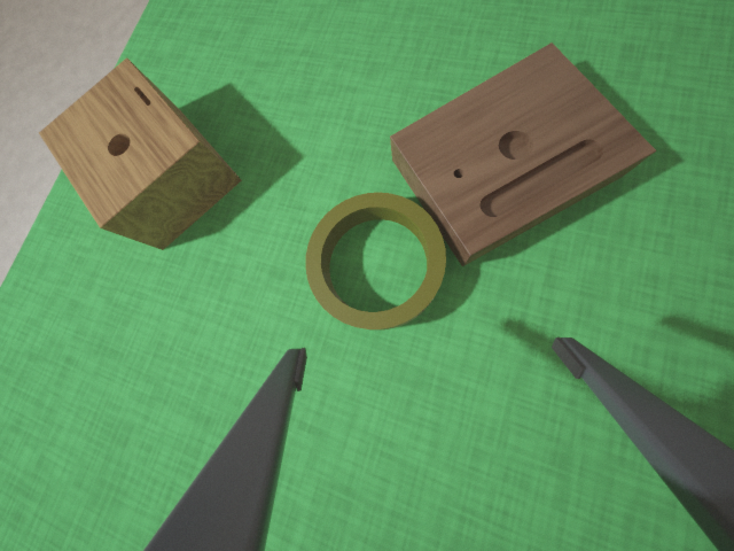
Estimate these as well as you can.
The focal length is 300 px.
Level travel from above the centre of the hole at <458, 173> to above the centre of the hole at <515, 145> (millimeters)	42
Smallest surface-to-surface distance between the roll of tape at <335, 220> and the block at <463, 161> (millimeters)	5
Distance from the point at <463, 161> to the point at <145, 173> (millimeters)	226
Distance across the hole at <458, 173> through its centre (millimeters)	7
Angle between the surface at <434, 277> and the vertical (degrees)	90
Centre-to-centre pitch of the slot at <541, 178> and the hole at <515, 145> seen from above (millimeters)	29
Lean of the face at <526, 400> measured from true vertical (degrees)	90
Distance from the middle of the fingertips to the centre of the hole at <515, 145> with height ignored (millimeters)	147
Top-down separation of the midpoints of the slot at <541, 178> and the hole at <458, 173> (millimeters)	52
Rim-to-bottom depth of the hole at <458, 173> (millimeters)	8
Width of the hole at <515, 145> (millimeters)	22
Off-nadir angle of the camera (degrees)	14
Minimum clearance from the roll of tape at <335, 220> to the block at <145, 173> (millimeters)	97
